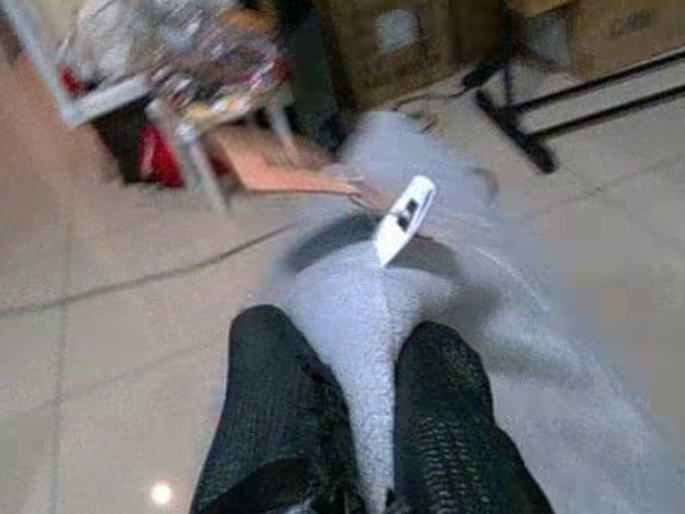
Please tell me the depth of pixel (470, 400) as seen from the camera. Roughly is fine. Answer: 0.07 m
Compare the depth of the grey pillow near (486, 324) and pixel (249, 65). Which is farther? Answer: pixel (249, 65)
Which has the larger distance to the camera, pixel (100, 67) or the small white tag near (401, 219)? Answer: pixel (100, 67)
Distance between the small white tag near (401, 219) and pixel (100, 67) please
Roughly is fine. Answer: 1.67 m
